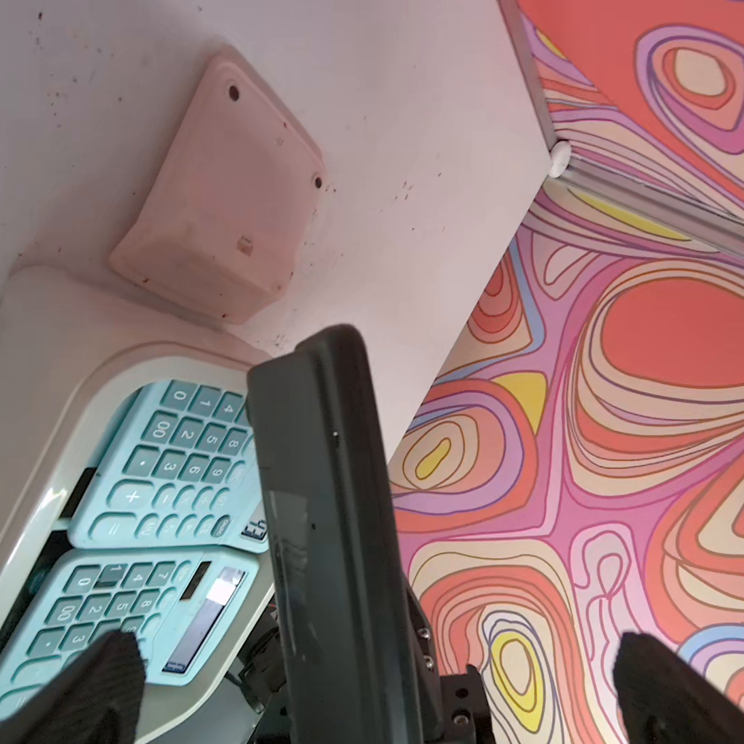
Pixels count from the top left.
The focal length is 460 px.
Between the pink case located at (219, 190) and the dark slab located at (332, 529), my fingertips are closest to the dark slab.
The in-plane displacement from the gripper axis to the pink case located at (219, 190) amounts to 11.7 cm to the left and 6.9 cm up.
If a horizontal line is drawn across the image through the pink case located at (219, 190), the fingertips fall below it.
